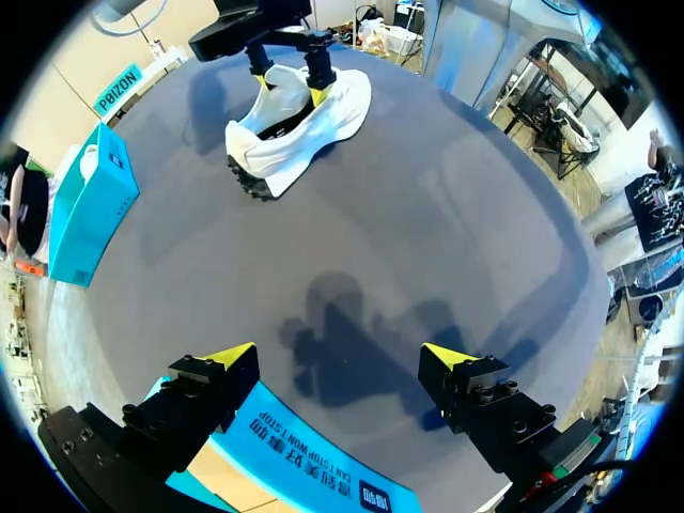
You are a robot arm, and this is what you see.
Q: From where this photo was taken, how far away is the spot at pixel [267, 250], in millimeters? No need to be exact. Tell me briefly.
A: Close to 292 mm.
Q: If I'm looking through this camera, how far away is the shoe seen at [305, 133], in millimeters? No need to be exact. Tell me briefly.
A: About 254 mm.
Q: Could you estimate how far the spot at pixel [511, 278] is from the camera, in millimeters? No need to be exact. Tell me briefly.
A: Looks like 273 mm.
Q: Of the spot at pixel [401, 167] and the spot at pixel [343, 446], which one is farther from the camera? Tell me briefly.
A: That's the spot at pixel [401, 167].
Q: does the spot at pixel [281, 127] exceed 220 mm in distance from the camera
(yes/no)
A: Yes
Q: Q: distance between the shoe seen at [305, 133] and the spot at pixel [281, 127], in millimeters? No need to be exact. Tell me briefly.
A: Roughly 52 mm in a straight line.
